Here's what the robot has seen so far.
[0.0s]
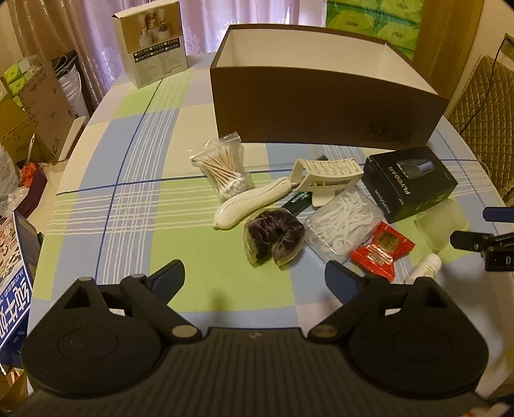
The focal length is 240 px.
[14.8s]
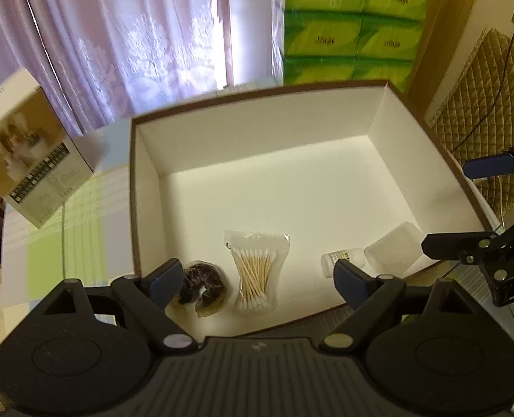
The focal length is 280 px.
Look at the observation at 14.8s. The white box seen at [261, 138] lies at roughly 0.362 meters from the camera.
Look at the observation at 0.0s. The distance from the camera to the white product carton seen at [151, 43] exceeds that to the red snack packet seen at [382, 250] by 0.173 meters.
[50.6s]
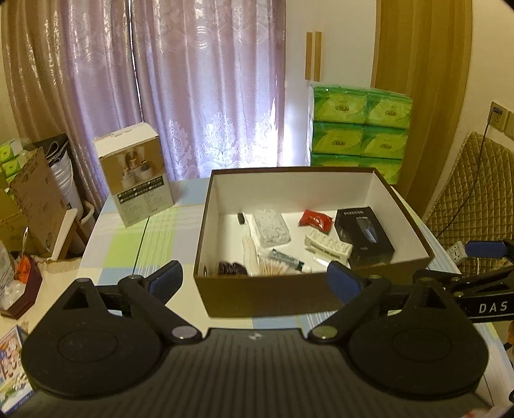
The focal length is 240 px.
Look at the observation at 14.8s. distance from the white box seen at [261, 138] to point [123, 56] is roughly 1.073 meters
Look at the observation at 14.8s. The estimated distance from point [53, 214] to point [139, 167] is 0.206 meters.
